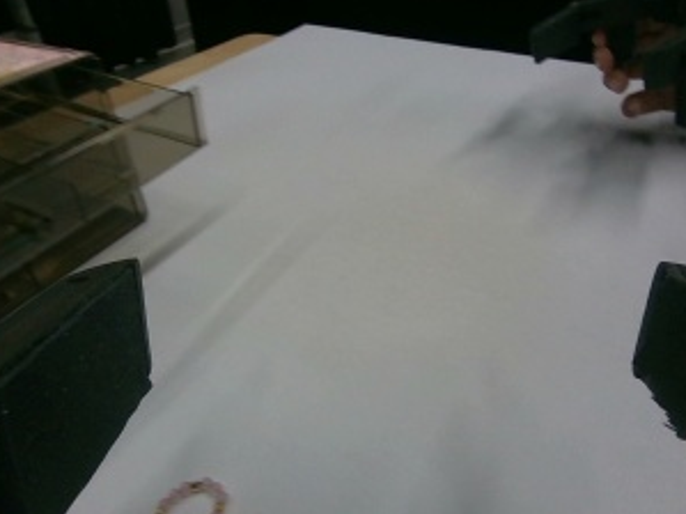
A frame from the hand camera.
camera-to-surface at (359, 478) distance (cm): 19
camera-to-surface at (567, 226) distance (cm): 31
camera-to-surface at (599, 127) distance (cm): 42
